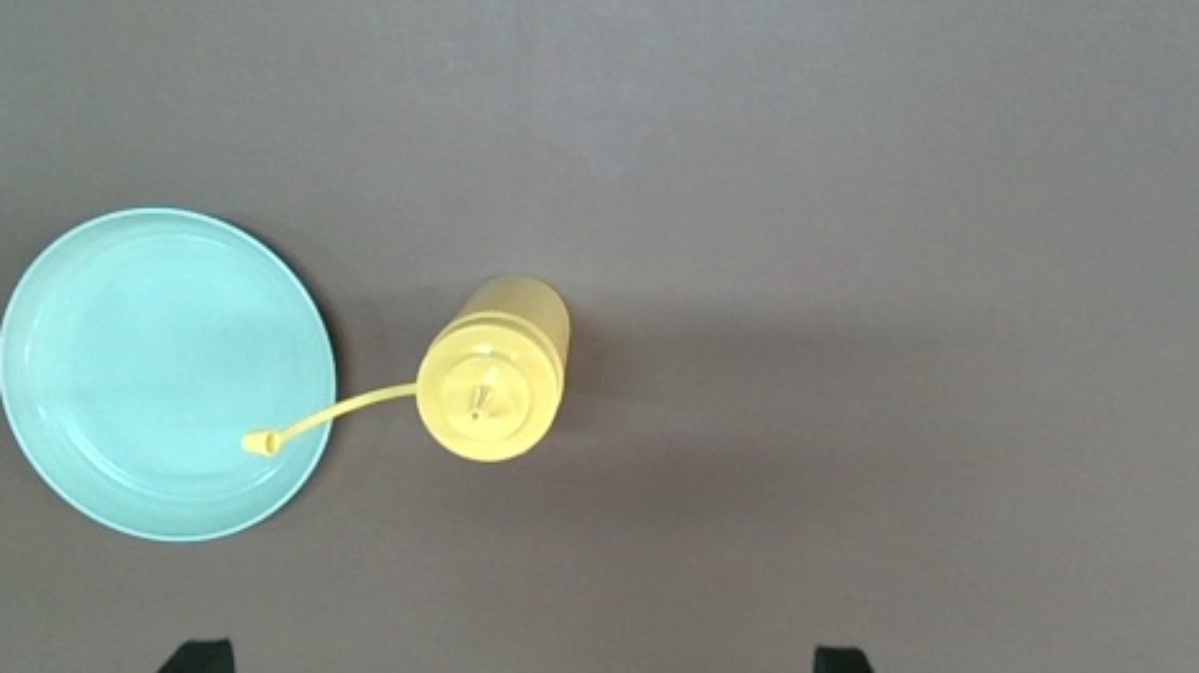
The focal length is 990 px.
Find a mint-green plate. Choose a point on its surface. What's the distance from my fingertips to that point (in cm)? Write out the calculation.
Where the fingertips would meet: pixel (533, 671), depth ≈ 16.4 cm
Mint-green plate: pixel (161, 336), depth ≈ 58.2 cm
Ahead = object depth − fingertip depth = 58.2 − 16.4 = 41.8 cm
Right of the fingertips ≈ -24.9 cm
Down from the fingertips ≈ -4.6 cm
Total distance = √(ahead² + right² + down²) = √(41.8² + (-24.9)² + (-4.6)²) = 48.9 cm
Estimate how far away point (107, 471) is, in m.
0.593
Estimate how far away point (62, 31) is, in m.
0.562
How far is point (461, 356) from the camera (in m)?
0.416
